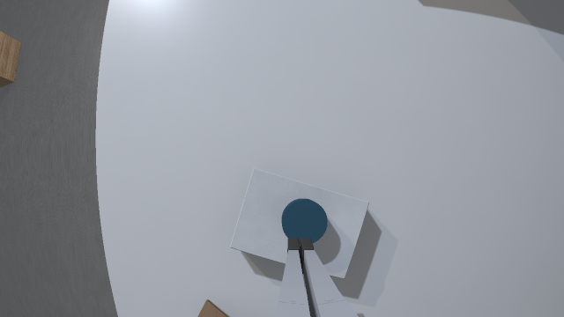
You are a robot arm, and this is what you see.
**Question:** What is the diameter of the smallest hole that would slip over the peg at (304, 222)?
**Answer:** approximately 2.9 centimeters

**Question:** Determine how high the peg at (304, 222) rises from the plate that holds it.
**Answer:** approximately 1.5 centimeters

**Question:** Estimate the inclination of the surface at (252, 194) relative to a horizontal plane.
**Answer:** approximately 0°

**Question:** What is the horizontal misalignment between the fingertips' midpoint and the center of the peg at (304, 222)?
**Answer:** approximately 1.3 centimeters

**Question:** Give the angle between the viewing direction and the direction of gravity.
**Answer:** approximately 4°

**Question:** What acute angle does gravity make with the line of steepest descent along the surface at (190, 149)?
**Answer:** approximately 90°

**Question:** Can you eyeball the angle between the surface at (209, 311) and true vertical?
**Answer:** approximately 63°

